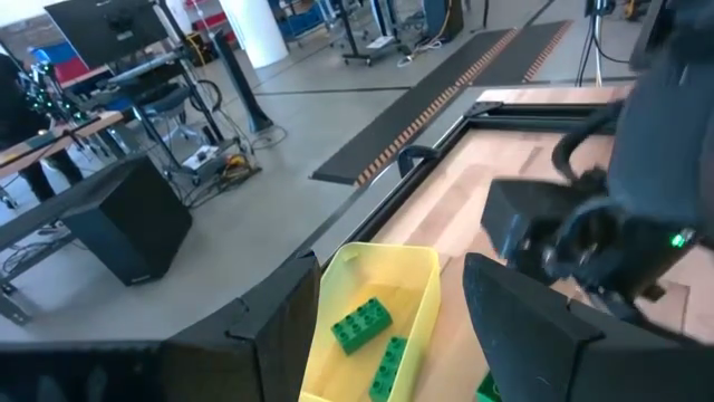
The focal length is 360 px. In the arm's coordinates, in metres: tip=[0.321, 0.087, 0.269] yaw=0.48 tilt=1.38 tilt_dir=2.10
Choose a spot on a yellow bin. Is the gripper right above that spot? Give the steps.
Yellow bin: pixel (387, 273)
Where the gripper would land: below the picture
Gap right in the picture ≈ -0.036 m
Gap up in the picture ≈ 0.254 m
Picture right, in the arm's axes = (cos(yaw), sin(yaw)) = (cos(0.48), sin(0.48)) = (0.887, 0.462)
Picture up, in the arm's axes = (-sin(yaw), cos(yaw)) = (-0.462, 0.887)
Move = gap right · picture right + gap up · picture up = -0.036 · (0.887, 0.462) + 0.254 · (-0.462, 0.887) = (-0.149, 0.209) m
New position = tip + move = (0.321, 0.087) + (-0.149, 0.209) = (0.172, 0.296) m
Length of the move = √((-0.149)² + 0.209²) = 0.257 m
Lined up (within 0.02 m)? 0.257 ≥ 0.02, so no
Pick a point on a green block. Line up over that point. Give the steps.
Green block: pixel (368, 319)
Where the gripper would land: below the picture
Gap right in the picture ≈ -0.062 m
Gap up in the picture ≈ 0.191 m
Picture right, in the arm's axes = (cos(yaw), sin(yaw)) = (cos(0.48), sin(0.48)) = (0.887, 0.462)
Picture up, in the arm's axes = (-sin(yaw), cos(yaw)) = (-0.462, 0.887)
Move = gap right · picture right + gap up · picture up = -0.062 · (0.887, 0.462) + 0.191 · (-0.462, 0.887) = (-0.143, 0.141) m
New position = tip + move = (0.321, 0.087) + (-0.143, 0.141) = (0.178, 0.228) m
Length of the move = √((-0.143)² + 0.141²) = 0.201 m
Lined up already (within 0.02 m)? 0.201 ≥ 0.02, so no
